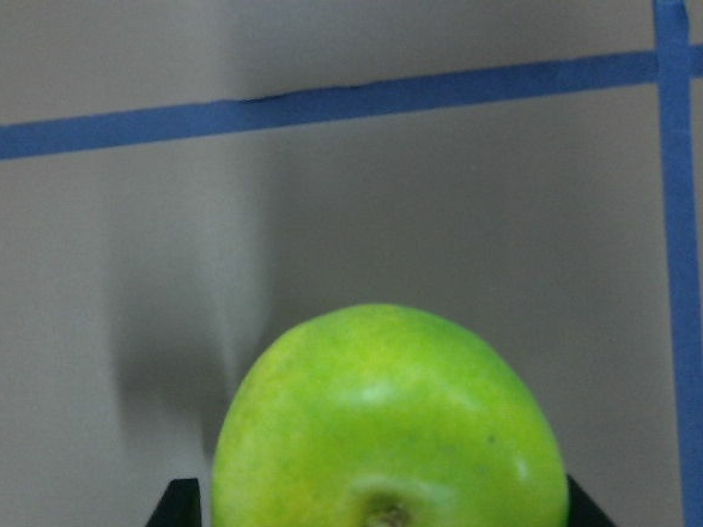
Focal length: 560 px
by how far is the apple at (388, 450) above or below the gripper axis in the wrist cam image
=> up 1.0 inches
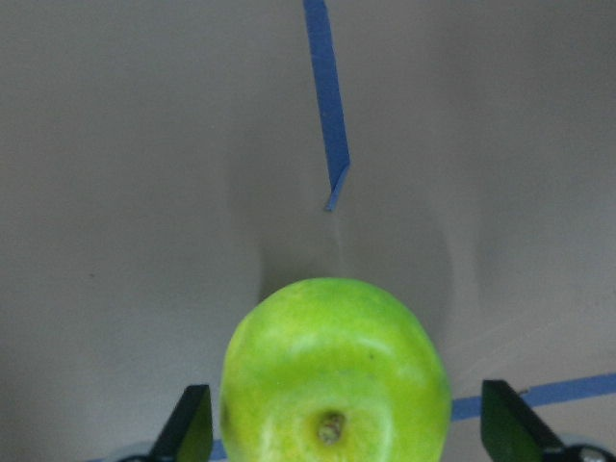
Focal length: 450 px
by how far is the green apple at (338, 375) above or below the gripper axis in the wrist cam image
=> up 0.6 inches
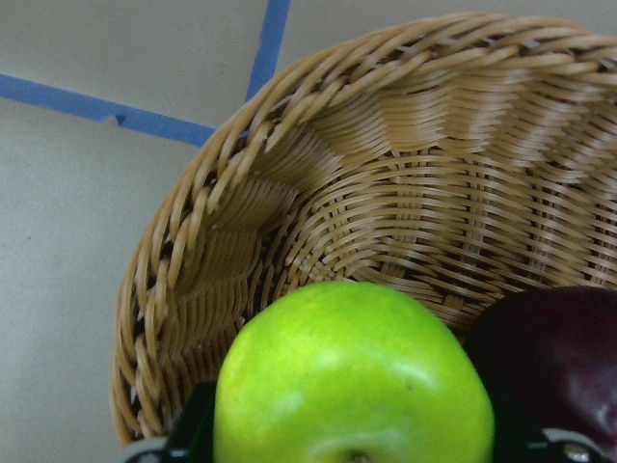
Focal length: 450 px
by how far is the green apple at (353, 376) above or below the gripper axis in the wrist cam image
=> up 1.0 inches
